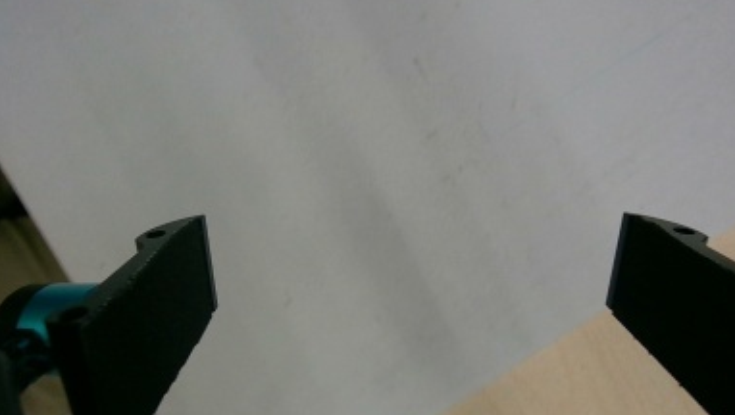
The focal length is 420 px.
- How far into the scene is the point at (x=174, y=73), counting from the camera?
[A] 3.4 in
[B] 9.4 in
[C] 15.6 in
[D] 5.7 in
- [B] 9.4 in
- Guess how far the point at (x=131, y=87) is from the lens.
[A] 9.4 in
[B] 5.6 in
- [A] 9.4 in
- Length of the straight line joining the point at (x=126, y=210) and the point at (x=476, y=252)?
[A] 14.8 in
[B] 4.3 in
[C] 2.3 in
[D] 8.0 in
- [D] 8.0 in
